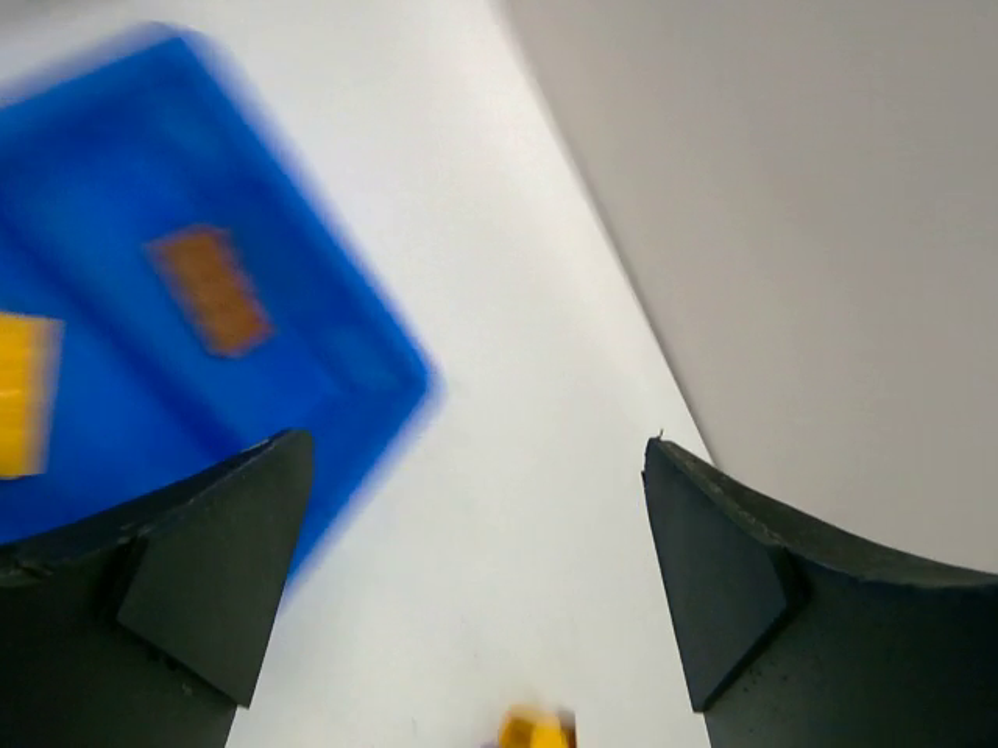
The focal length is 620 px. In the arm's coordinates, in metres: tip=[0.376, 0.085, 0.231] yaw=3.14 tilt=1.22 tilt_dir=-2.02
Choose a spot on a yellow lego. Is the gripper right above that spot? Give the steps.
Yellow lego: pixel (28, 338)
Where the gripper would land: (146, 449)
Gap right in the image ≈ -0.053 m
Gap up in the image ≈ 0.044 m
Image right, in the arm's axes = (cos(yaw), sin(yaw)) = (cos(3.14), sin(3.14)) = (-1.000, 0.002)
Image up, in the arm's axes = (-sin(yaw), cos(yaw)) = (-0.002, -1.000)
Move = gap right · image right + gap up · image up = -0.053 · (-1.000, 0.002) + 0.044 · (-0.002, -1.000) = (0.053, -0.044) m
Goal = tip + move = (0.376, 0.085) + (0.053, -0.044) = (0.429, 0.041) m
Distance to move = √(0.053² + (-0.044)²) = 0.069 m
Lined up (within 0.02 m)? 0.069 ≥ 0.02, so no
